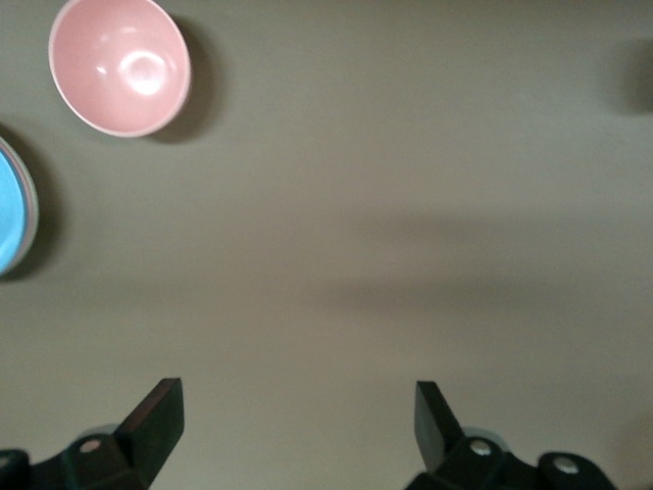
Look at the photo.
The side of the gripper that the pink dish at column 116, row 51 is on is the left.
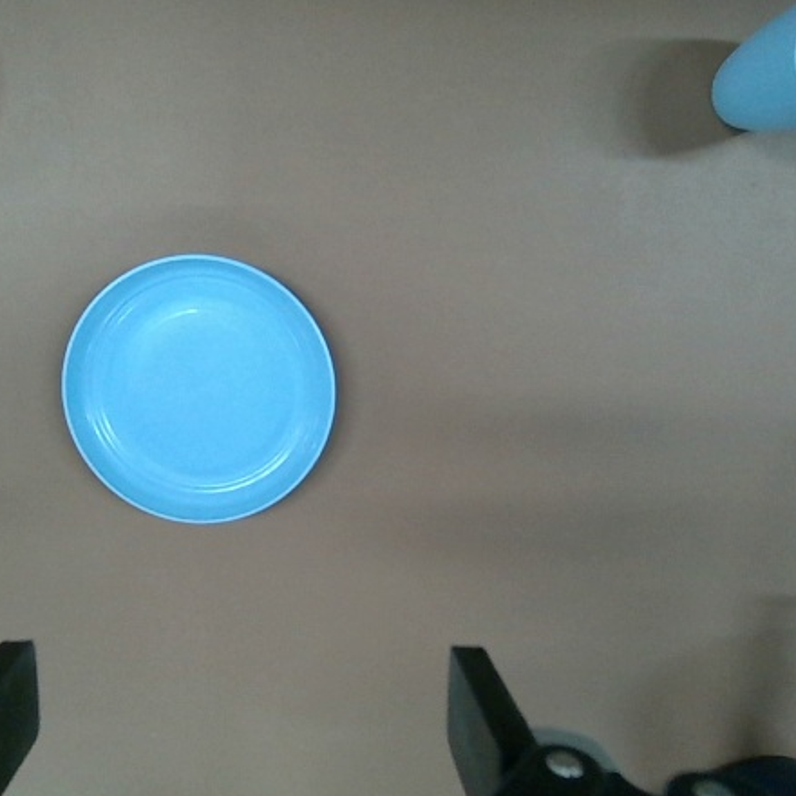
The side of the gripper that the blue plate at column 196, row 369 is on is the left.
